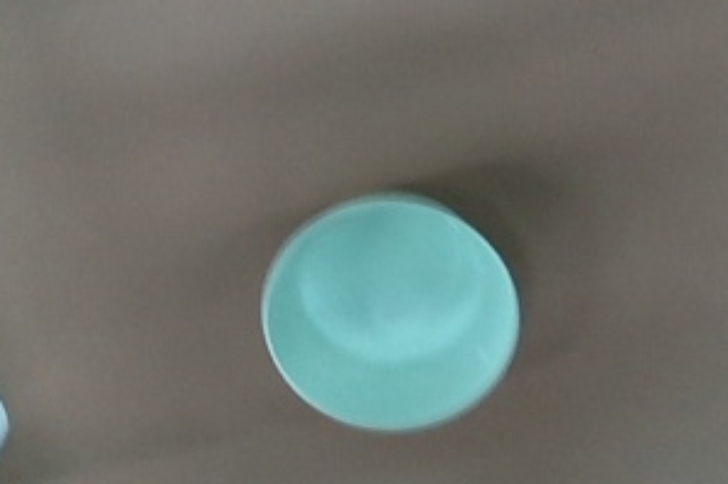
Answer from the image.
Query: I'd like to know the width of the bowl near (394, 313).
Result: 128 mm
